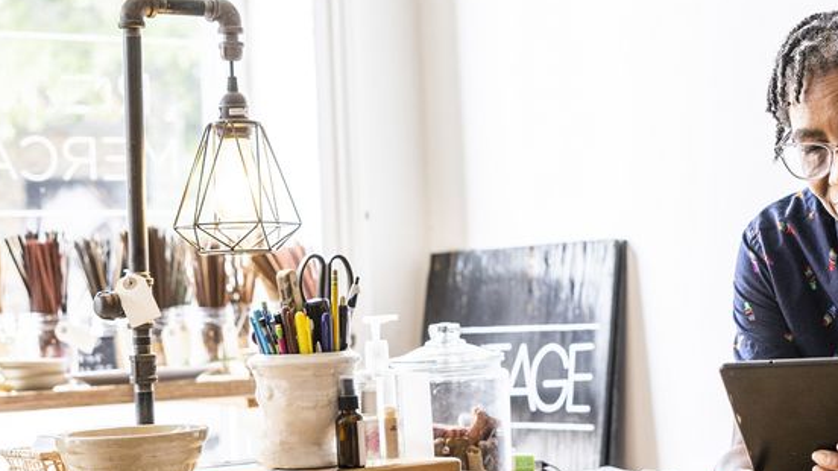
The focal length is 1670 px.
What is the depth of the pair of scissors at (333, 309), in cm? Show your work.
Edge pixels: (328, 255), (332, 352)
Physical size across the view ≈ 13.5 cm
Apparent size = sqrt((332 - 328)^2 + (352 - 255)^2) = 97 px
Depth = focal length * physical size / apparent size = 1670 * 13.5 / 97 = 232.4 cm
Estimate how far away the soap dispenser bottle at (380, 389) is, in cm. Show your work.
Edge pixels: (376, 315), (378, 462)
Physical size across the view ≈ 21.6 cm
Apparent size = sqrt((378 - 376)^2 + (462 - 315)^2) = 147 px
Depth = focal length * physical size / apparent size = 1670 * 21.6 / 147 = 245.4 cm
